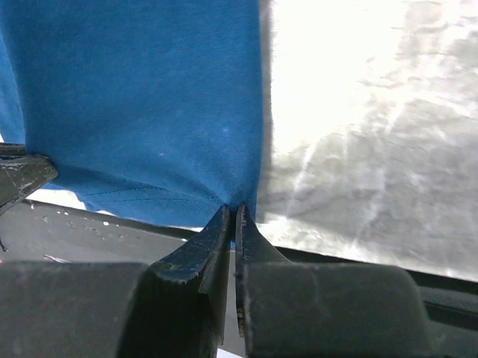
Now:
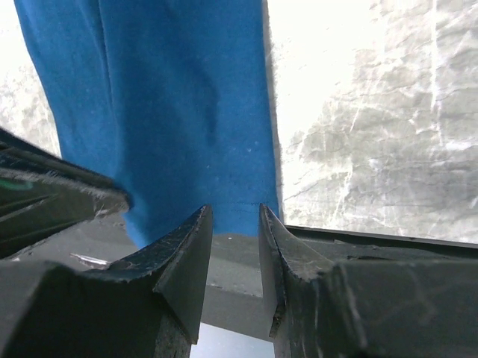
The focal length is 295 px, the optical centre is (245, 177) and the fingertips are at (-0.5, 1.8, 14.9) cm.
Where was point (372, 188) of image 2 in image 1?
[412, 213]
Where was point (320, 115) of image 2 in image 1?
[341, 108]
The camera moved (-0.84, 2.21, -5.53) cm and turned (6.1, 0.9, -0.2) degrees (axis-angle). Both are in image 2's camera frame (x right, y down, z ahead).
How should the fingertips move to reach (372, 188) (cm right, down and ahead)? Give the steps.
In image 1: (412, 213)
Lens distortion: small
Without the rotation = (412, 213) rotated by (-6.1, -0.9, 0.2) degrees = (409, 246)
Disparity in y = 246 - 188 = 58 px
Pixels from centre = 246 - 177 = 69 px
Depth = (focal length * move down - pixels from centre * move ahead) / disparity = (295 * 2.21 - 69 * (-5.53)) / 58 = (651.95 - (-381.57)) / 58 = 1033.52 / 58 = 17.8 cm
Right of the camera = (x - centre x) * depth / focal length = (372 - 245) * 17.8 / 295 = 7.7 cm
Down from the camera = (y - centre y) * depth / focal length = (188 - 177) * 17.8 / 295 = 0.7 cm
Offset = (right, down, depth) - fingertips = (7.7, 0.7, 17.8) - (-0.5, 1.8, 14.9) = (8.2, -1.1, 2.9) cm
Between the fingers? no
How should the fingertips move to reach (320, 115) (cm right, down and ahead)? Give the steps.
In image 1: (341, 108)
Lens distortion: small
Without the rotation = (341, 108) rotated by (-6.1, -0.9, 0.2) degrees = (334, 141)
Disparity in y = 141 - 115 = 26 px
Pixels from centre = 141 - 177 = -36 px
Depth = (focal length * move down - pixels from centre * move ahead) / disparity = (295 * 2.21 - (-36) * (-5.53)) / 26 = (651.95 - 199.08) / 26 = 452.87 / 26 = 17.4 cm
Right of the camera = (x - centre x) * depth / focal length = (320 - 245) * 17.4 / 295 = 4.4 cm
Down from the camera = (y - centre y) * depth / focal length = (115 - 177) * 17.4 / 295 = -3.7 cm
Offset = (right, down, depth) - fingertips = (4.4, -3.7, 17.4) - (-0.5, 1.8, 14.9) = (4.9, -5.5, 2.5) cm
Between the fingers? no
